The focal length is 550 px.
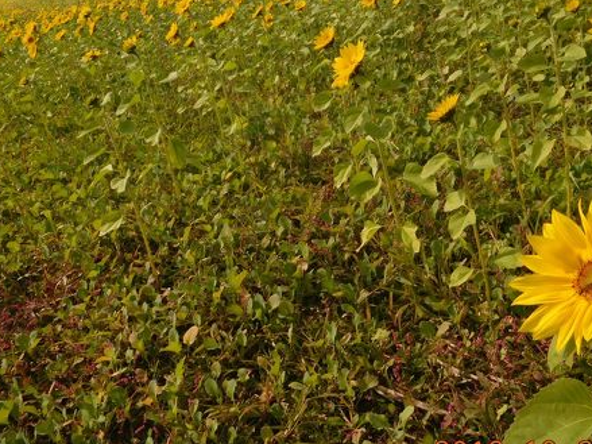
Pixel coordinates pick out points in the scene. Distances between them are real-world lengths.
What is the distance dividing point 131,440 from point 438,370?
1.15 m

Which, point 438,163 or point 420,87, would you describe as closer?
point 438,163

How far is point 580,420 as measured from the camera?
1071mm

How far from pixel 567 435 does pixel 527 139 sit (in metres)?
2.38

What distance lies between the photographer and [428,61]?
15.9 ft

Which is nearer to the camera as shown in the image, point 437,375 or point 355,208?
point 437,375

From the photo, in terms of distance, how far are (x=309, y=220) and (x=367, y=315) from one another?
792mm

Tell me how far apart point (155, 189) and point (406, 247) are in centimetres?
187

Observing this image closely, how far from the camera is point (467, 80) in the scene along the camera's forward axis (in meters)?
4.16

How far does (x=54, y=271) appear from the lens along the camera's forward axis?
125 inches

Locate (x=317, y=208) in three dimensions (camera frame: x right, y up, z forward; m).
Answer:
(0.12, 0.08, 3.05)

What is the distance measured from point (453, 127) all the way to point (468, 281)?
1.39 meters

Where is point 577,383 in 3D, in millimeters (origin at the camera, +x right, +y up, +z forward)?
(571, -327, 1094)

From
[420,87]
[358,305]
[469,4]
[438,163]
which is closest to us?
[438,163]

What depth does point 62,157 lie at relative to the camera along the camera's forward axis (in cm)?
448

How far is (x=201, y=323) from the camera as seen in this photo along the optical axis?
2491 millimetres

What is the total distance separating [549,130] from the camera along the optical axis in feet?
10.8

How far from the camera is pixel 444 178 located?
9.86 feet

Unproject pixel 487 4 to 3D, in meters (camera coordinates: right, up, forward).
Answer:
(1.84, 2.08, 5.05)

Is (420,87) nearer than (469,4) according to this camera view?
Yes

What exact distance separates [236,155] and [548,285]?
2.76 metres

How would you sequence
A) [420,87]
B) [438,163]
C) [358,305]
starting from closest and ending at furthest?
[438,163], [358,305], [420,87]

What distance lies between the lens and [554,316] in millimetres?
1082
